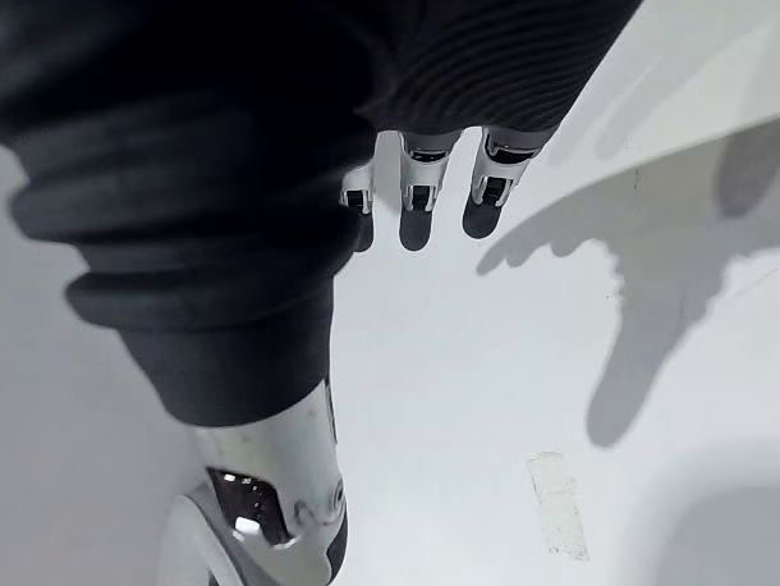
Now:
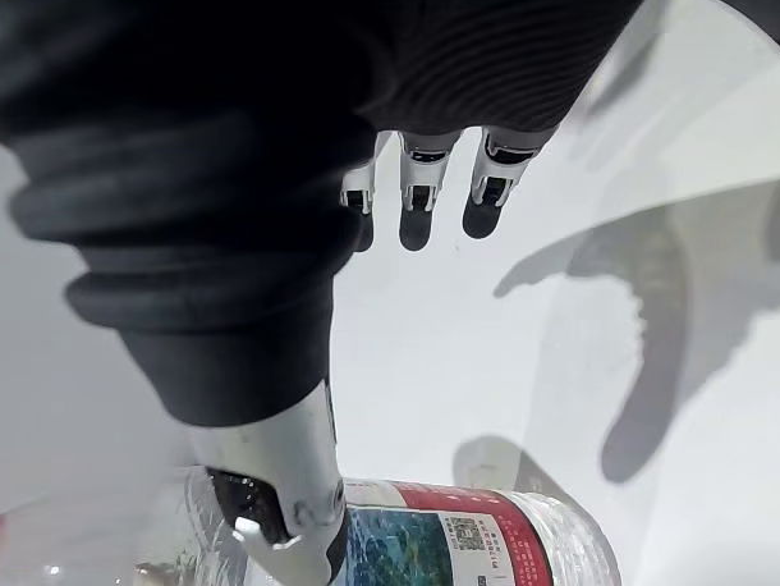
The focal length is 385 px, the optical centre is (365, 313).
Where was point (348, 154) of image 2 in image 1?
on the gripper
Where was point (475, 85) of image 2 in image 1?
on the gripper
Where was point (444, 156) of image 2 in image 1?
on the gripper
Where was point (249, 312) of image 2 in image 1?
on the gripper
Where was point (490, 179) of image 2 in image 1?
on the gripper
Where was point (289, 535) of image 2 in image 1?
on the gripper
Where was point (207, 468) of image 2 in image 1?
on the gripper
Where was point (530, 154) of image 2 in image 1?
on the gripper
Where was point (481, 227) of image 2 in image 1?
on the gripper
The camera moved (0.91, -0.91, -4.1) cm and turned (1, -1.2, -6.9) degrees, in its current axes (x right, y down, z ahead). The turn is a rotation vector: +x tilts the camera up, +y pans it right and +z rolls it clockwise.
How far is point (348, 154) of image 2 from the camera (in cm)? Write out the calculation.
In image 1: it moves with the camera, so can't triangulate
Estimated depth ≈ 5.0 cm
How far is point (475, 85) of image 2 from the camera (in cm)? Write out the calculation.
In image 1: it moves with the camera, so can't triangulate
Estimated depth ≈ 6.3 cm
